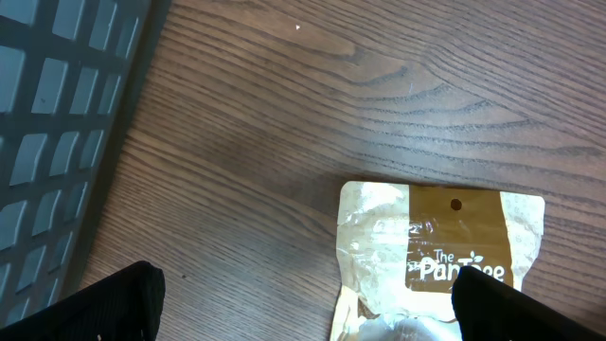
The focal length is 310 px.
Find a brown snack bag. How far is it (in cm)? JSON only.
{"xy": [418, 231], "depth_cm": 18.8}
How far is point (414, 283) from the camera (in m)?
0.191
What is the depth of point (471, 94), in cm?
21.8
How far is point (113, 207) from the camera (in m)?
0.252
